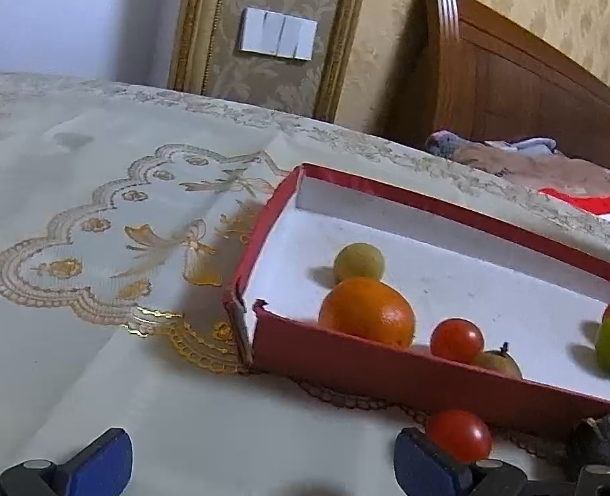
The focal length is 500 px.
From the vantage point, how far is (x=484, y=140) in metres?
1.406

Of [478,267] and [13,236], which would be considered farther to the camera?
[478,267]

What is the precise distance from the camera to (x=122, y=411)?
0.165 metres

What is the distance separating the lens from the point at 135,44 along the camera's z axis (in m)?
0.898

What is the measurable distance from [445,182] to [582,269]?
0.222m

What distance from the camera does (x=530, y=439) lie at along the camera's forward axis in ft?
0.681

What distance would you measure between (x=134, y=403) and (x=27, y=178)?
9.26 inches

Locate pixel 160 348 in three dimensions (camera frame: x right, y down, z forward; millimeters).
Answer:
(-60, 41, 202)

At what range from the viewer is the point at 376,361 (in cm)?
19.3

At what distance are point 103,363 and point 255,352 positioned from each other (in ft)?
0.200

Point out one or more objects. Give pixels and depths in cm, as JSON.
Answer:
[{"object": "red tray", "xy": [471, 386], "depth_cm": 19.4}, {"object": "loose red tomato", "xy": [458, 435], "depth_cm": 17.6}]

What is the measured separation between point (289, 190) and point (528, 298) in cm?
18.5

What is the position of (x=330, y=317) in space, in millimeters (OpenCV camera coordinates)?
(11, 29, 213)

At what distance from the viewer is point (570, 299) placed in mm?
358

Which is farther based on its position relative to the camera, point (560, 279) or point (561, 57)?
point (561, 57)

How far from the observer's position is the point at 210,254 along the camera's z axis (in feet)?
0.909

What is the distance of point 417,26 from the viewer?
1235 millimetres

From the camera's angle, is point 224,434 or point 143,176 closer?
point 224,434
